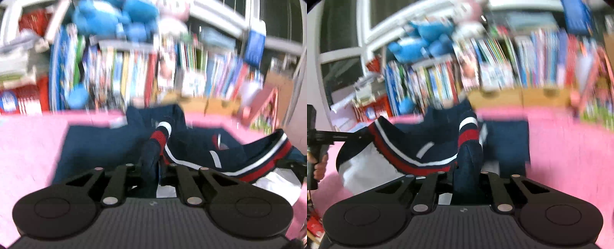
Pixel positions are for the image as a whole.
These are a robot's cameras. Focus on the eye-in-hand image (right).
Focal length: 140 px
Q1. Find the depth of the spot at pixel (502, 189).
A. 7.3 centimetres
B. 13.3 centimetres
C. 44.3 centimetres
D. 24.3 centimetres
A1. A

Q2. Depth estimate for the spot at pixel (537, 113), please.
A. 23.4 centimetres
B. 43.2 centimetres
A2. B

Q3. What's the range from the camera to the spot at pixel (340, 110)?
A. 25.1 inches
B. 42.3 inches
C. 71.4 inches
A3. A

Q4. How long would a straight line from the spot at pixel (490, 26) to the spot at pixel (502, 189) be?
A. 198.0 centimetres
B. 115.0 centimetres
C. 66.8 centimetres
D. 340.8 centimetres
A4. C

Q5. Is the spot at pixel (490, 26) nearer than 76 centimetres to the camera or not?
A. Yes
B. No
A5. A

